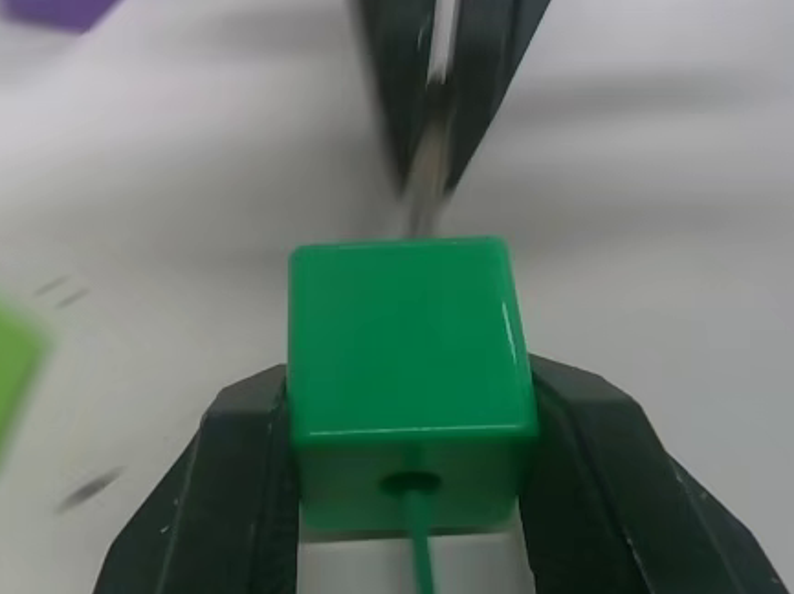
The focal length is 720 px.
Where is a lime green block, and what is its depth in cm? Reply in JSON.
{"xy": [409, 369], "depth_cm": 8.2}
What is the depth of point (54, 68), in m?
0.179
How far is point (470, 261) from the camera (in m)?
0.089
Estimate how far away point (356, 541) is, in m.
0.098
